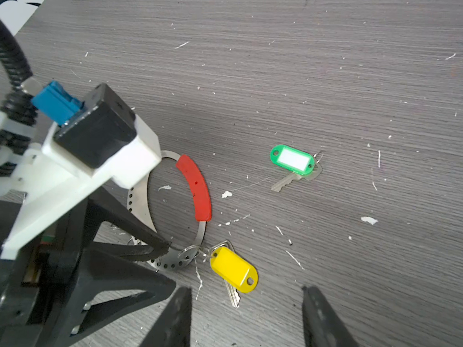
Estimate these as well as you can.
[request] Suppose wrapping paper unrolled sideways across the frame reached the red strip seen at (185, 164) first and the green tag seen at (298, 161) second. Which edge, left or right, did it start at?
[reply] left
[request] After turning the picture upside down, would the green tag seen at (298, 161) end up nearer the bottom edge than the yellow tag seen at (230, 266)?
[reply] yes
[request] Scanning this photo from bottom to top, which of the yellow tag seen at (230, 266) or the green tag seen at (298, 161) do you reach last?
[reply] the green tag
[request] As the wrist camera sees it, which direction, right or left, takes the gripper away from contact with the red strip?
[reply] right
